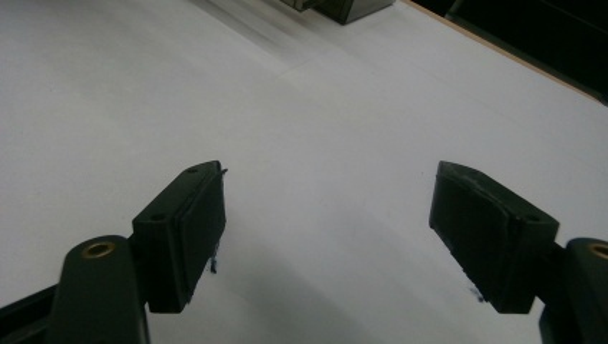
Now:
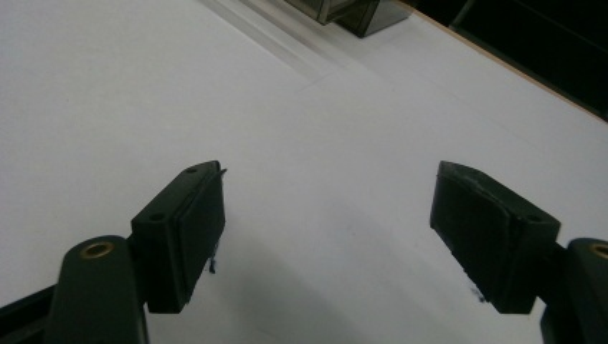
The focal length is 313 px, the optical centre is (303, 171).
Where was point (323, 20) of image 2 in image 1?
[299, 7]
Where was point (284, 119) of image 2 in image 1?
[260, 104]
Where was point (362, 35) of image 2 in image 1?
[343, 22]
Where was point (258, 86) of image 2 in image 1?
[235, 73]
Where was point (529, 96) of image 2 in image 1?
[517, 78]
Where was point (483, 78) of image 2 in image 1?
[470, 61]
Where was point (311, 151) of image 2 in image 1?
[287, 134]
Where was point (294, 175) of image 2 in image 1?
[268, 157]
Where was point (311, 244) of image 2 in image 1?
[282, 222]
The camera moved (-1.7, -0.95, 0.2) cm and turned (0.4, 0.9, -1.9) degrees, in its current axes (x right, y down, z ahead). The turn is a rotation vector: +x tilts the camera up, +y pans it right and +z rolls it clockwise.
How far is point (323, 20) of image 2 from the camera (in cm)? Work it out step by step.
Match in image 1: (299, 7)
Lens distortion: small
With the camera's turn undone = (299, 7) rotated by (-0.4, -0.9, 1.9) degrees = (299, 10)
Disparity in x = 299 - 323 = -24 px
Pixels from centre = 299 - 303 = -4 px
Depth = (focal length × move right - pixels from centre × move ahead) / disparity = (313 × (-1.7) - (-4) × 0.2) / (-24) = (-532.1 - (-0.8)) / (-24) = -531.3 / (-24) = 22.1 cm
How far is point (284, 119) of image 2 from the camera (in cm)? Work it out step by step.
Match in image 1: (260, 104)
Lens distortion: small
With the camera's turn undone = (260, 104) rotated by (-0.4, -0.9, 1.9) degrees = (257, 105)
Disparity in x = 257 - 284 = -27 px
Pixels from centre = 257 - 303 = -46 px
Depth = (focal length × move right - pixels from centre × move ahead) / disparity = (313 × (-1.7) - (-46) × 0.2) / (-27) = (-532.1 - (-9.2)) / (-27) = -522.9 / (-27) = 19.4 cm
